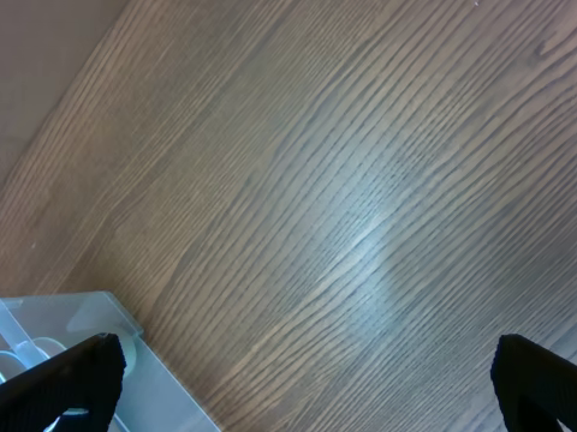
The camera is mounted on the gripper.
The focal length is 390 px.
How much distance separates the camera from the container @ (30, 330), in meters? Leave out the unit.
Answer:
0.328
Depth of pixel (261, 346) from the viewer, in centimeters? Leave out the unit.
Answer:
38.4
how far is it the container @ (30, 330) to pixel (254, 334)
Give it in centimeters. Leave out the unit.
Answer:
19.0
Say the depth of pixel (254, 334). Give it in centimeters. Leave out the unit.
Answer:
38.7
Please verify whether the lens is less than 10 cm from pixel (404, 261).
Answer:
No
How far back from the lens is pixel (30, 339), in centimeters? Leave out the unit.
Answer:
31.0
